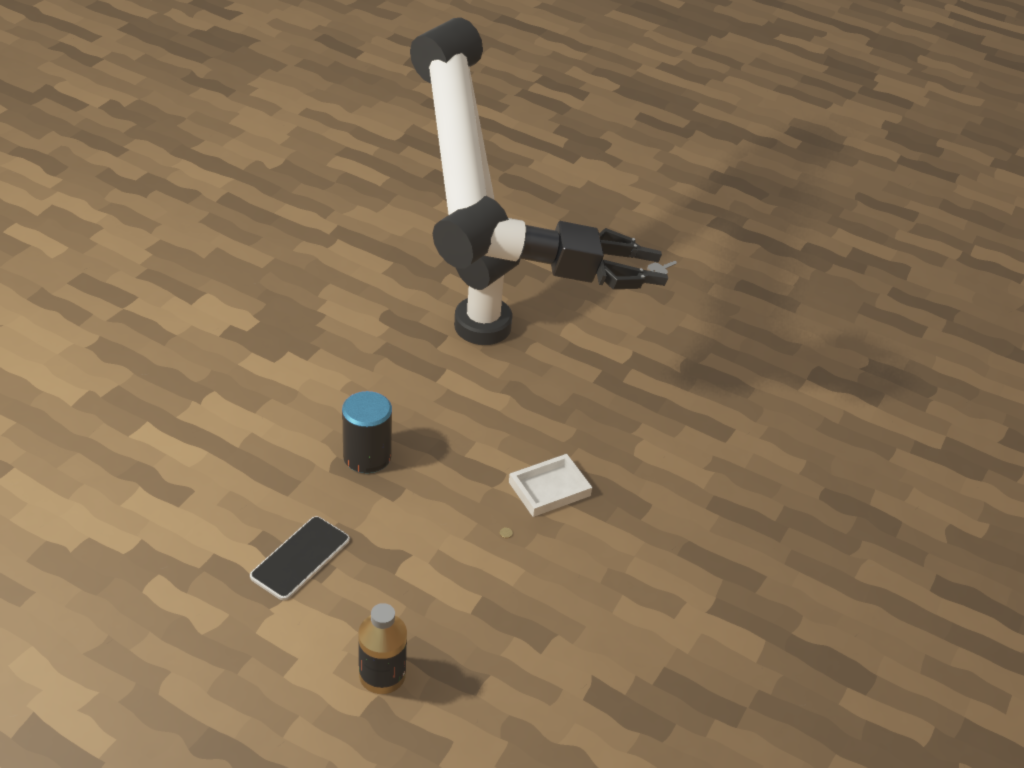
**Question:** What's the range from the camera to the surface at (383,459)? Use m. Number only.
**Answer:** 2.01

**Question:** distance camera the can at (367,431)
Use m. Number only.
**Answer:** 1.96

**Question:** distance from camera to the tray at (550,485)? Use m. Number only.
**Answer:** 2.03

